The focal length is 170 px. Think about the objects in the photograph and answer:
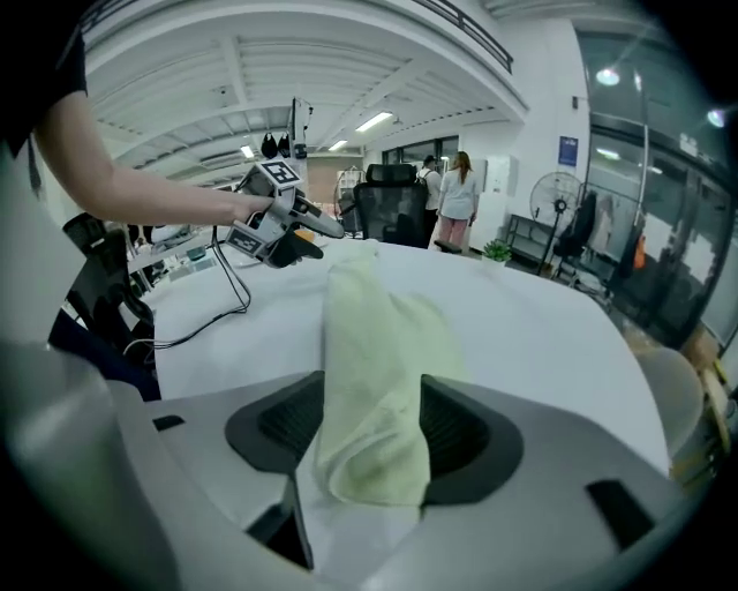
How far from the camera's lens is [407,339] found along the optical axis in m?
0.23

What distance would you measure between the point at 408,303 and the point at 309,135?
18.174ft

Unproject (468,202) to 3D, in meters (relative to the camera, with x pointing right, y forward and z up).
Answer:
(1.238, 1.888, 1.140)

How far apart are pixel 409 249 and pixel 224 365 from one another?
1.792 feet

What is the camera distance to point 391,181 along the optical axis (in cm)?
107.5

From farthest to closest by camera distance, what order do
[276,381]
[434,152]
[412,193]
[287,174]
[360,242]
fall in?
[434,152] > [412,193] > [360,242] > [287,174] > [276,381]

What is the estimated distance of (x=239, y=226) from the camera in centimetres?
19.0

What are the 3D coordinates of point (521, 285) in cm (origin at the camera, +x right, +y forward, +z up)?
(37.8, 35.5, 1.8)

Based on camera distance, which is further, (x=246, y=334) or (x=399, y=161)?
(x=399, y=161)

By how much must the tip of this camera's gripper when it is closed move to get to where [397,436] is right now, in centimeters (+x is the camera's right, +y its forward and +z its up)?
(3.2, 3.1, -8.5)

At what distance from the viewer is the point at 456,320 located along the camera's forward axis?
270mm

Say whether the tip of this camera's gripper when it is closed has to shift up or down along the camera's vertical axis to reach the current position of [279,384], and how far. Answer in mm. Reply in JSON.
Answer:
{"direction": "down", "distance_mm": 58}

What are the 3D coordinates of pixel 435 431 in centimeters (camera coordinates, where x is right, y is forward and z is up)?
(3.2, 7.1, -6.9)

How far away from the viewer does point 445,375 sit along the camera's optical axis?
18.7 cm

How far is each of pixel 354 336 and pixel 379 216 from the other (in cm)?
109.1

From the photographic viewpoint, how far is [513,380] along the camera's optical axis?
0.17 m

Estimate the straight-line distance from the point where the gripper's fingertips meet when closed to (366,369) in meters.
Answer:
0.09

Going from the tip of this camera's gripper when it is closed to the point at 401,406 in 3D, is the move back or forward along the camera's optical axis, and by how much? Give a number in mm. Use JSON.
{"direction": "forward", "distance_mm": 49}

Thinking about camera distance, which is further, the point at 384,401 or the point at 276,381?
the point at 276,381

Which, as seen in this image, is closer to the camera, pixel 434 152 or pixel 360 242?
pixel 360 242

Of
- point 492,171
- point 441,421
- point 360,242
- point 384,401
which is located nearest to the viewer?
point 441,421

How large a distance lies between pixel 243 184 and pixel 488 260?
0.54m

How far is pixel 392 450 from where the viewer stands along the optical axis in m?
0.11

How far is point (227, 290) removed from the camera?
36.7cm

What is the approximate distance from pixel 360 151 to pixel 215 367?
6675mm

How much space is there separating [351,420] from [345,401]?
21mm

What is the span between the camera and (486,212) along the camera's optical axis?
2.42 meters
